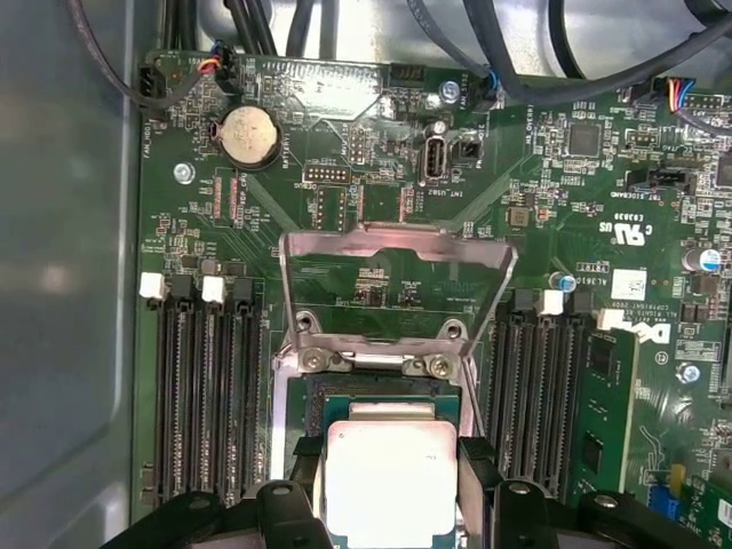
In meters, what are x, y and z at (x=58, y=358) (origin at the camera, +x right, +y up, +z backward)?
(-0.090, -0.023, -0.130)

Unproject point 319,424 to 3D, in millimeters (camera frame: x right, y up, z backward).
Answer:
(-17, -53, -166)

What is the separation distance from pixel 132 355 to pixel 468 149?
14.5 centimetres

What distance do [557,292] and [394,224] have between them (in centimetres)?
6.3

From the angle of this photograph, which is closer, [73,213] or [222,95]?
[73,213]

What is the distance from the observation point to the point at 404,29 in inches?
7.06

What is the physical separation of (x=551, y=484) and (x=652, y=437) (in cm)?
4.5

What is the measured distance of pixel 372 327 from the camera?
0.566 ft

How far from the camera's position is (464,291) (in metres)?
0.173

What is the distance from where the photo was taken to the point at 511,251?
0.172 meters

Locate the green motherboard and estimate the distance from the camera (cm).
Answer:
[549,159], 17.0 cm

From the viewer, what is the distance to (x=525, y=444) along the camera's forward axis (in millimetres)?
174

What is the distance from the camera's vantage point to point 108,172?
15.1 cm

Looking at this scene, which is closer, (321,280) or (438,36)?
(438,36)

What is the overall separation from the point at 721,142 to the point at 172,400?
232 millimetres

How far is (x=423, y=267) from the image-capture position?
0.563ft

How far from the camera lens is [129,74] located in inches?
6.17

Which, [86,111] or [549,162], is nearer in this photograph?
[86,111]
